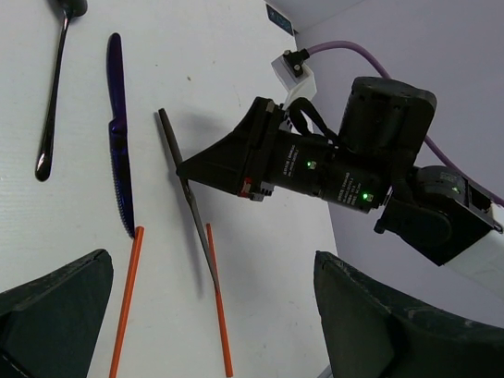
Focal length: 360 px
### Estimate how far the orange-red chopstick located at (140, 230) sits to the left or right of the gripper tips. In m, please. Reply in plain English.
For the orange-red chopstick located at (140, 230): 0.080 m left.

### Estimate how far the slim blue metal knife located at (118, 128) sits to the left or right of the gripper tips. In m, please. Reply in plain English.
For the slim blue metal knife located at (118, 128): 0.102 m left.

